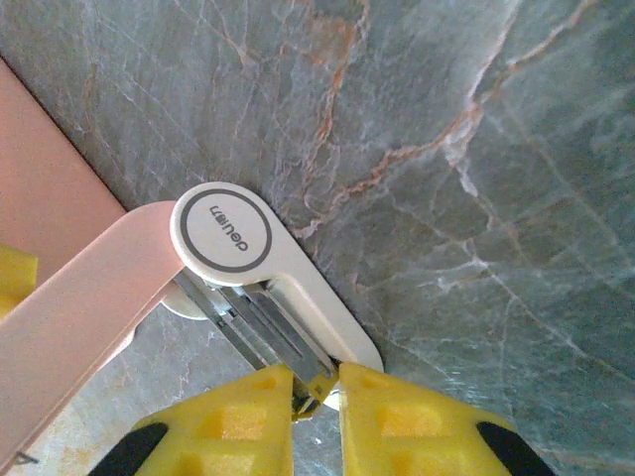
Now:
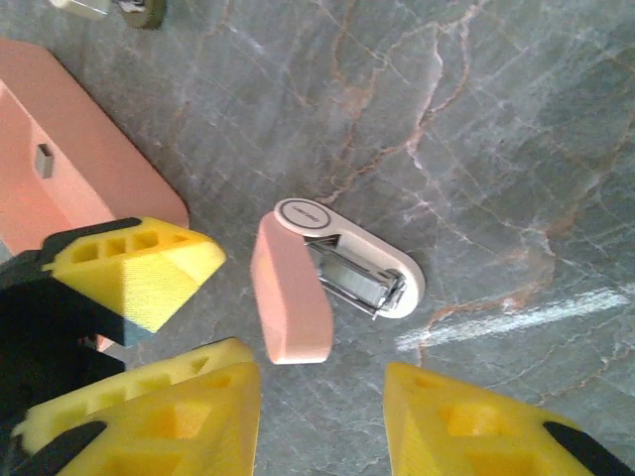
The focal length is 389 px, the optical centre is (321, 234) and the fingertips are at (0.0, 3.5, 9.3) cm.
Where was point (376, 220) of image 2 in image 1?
[385, 279]
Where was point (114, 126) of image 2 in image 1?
[33, 101]
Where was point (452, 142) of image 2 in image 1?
[558, 140]
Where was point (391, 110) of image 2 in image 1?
[408, 66]
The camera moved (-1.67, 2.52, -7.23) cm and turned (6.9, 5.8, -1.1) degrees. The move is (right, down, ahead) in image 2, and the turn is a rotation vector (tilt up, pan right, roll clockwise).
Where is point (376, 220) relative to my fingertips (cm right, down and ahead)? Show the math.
Match in image 1: (385, 279)
Lens distortion: small
Without the rotation = (385, 279) rotated by (-6.9, -5.8, 1.1) degrees = (345, 327)
Disparity in y = 327 - 220 = 107 px
Pixels from centre = 327 - 234 = 93 px
Depth = (focal length * move down - pixels from centre * move ahead) / disparity = (389 * 2.52 - 93 * (-7.23)) / 107 = (980.28 - (-672.39)) / 107 = 1652.67 / 107 = 15.4 cm
Right of the camera = (x - centre x) * depth / focal length = (376 - 321) * 15.4 / 389 = 2.2 cm
Down from the camera = (y - centre y) * depth / focal length = (220 - 234) * 15.4 / 389 = -0.6 cm
Offset = (right, down, depth) - fingertips = (2.2, -0.6, 15.4) - (0.0, 3.5, 9.3) = (2.2, -4.1, 6.1) cm
Between the fingers? no
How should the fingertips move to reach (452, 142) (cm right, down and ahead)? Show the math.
Match in image 1: (558, 140)
Lens distortion: small
Without the rotation = (558, 140) rotated by (-6.9, -5.8, 1.1) degrees = (504, 196)
Disparity in y = 196 - 142 = 54 px
Pixels from centre = 196 - 234 = -38 px
Depth = (focal length * move down - pixels from centre * move ahead) / disparity = (389 * 2.52 - (-38) * (-7.23)) / 54 = (980.28 - 274.74) / 54 = 705.54 / 54 = 13.1 cm
Right of the camera = (x - centre x) * depth / focal length = (452 - 321) * 13.1 / 389 = 4.4 cm
Down from the camera = (y - centre y) * depth / focal length = (142 - 234) * 13.1 / 389 = -3.1 cm
Offset = (right, down, depth) - fingertips = (4.4, -3.1, 13.1) - (0.0, 3.5, 9.3) = (4.4, -6.6, 3.8) cm
Between the fingers? no
